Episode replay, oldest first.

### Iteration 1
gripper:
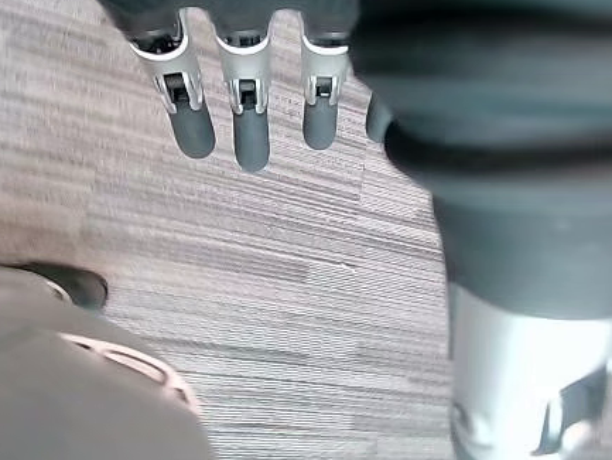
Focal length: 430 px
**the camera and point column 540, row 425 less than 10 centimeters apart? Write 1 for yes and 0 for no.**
1

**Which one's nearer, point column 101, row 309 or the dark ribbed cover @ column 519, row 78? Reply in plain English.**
The dark ribbed cover @ column 519, row 78 is nearer the lens.

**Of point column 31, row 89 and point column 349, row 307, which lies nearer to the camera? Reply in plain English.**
Point column 31, row 89 is closer.

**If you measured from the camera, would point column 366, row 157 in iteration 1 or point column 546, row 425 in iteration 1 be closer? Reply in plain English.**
Point column 546, row 425 in iteration 1, it seems.


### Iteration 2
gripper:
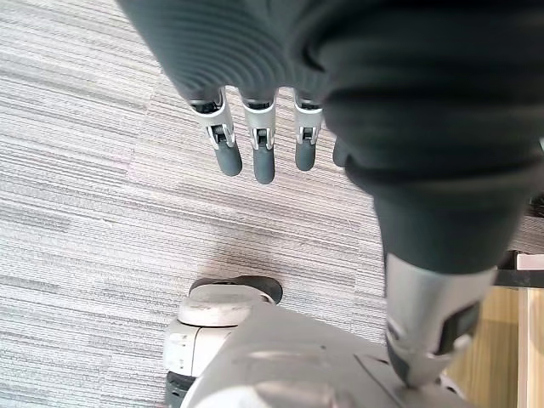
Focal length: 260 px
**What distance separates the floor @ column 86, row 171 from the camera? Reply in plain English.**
52.7 centimeters from the camera.

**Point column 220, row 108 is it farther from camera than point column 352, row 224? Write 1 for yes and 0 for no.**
0


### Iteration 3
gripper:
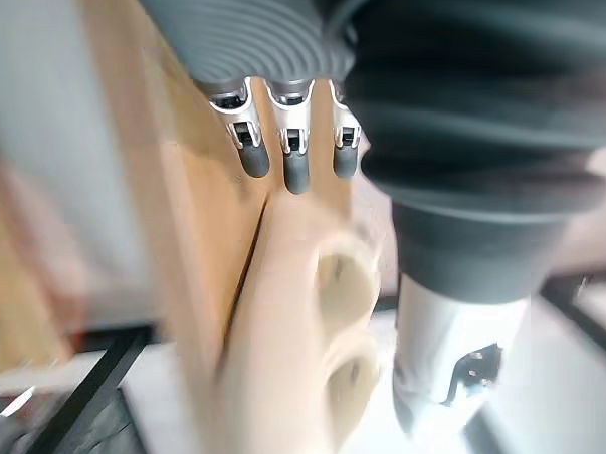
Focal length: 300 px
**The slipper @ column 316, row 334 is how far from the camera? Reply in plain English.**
10.7 centimeters, roughly.

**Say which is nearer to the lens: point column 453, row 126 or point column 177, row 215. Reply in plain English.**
Point column 453, row 126 is in front.

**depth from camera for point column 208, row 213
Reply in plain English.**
Around 9.5 centimeters.

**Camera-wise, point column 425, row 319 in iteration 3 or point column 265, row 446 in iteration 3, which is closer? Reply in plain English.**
Point column 425, row 319 in iteration 3 is nearer.

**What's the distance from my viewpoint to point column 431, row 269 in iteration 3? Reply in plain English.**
Around 6.0 centimeters.

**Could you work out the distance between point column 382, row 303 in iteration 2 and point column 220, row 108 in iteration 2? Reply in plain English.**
I'd say 60.1 centimeters.

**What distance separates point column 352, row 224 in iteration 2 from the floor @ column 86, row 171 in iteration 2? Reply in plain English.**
They're about 58.9 centimeters apart.

